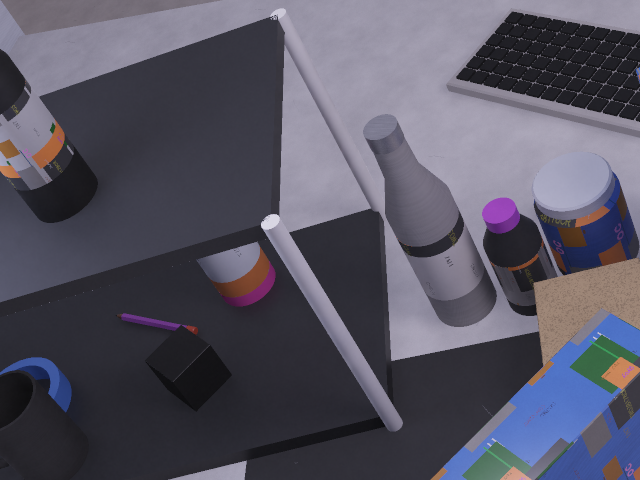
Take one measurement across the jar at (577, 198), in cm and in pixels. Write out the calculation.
Real span ≈ 10.3 cm
Endpoints: (563, 155), (600, 266)
Apparent span = √((600 - 563)² + (266 - 155)²) = 117 px
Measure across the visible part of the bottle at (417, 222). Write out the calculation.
Real span ≈ 5.8 cm
Endpoints: (395, 234), (455, 204)
Apparent span = √((455 - 395)² + (234 - 204)²) = 67 px
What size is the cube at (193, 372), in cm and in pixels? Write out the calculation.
Real span ≈ 6.8 cm
Endpoints: (163, 342), (213, 392)
Apparent span = √((213 - 163)² + (392 - 342)²) = 71 px
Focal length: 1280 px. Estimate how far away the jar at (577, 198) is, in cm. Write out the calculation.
Distance = focal length × real span / apparent span = 1280 × 10.3 / 117 = 112.7 cm
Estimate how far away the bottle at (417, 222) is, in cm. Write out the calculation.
Distance = focal length × real span / apparent span = 1280 × 5.8 / 67 = 110.8 cm
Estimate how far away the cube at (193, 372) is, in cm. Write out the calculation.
Distance = focal length × real span / apparent span = 1280 × 6.8 / 71 = 122.6 cm
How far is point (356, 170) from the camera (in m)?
1.264
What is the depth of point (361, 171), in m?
1.266
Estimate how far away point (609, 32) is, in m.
1.353
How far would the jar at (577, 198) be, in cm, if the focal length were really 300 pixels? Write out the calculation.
Distance = focal length × real span / apparent span = 300 × 10.3 / 117 = 26.4 cm
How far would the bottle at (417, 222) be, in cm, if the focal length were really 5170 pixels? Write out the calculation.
Distance = focal length × real span / apparent span = 5170 × 5.8 / 67 = 447.6 cm
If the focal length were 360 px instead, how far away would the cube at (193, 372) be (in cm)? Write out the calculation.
Distance = focal length × real span / apparent span = 360 × 6.8 / 71 = 34.5 cm
